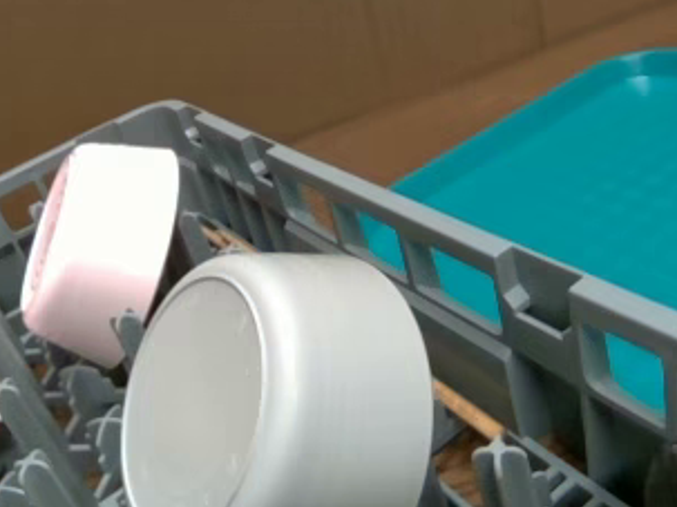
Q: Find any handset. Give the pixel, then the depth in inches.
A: not visible
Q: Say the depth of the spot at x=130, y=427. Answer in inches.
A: 9.7
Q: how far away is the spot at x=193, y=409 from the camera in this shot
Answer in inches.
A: 8.7
